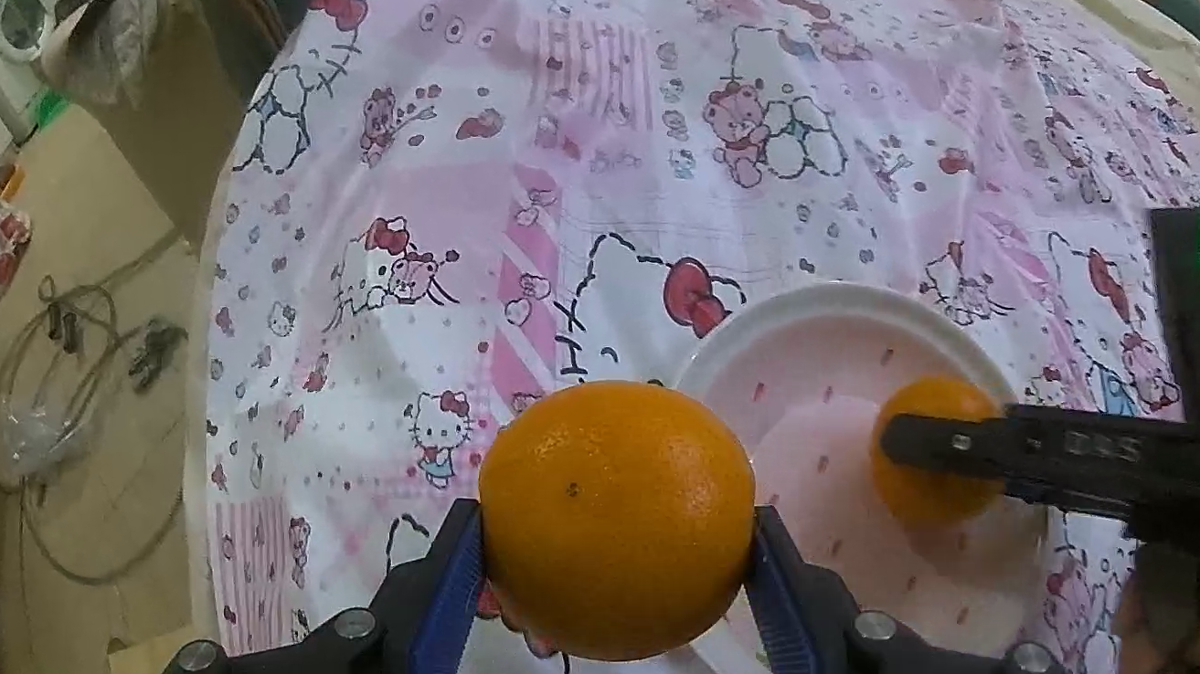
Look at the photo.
Which of the two, the small orange fruit at (617, 494) or the pink plate at (800, 374), is further from the camera? Answer: pink plate
Does the small orange fruit at (617, 494) surpass 130 millimetres in width? Reply YES or NO. Answer: NO
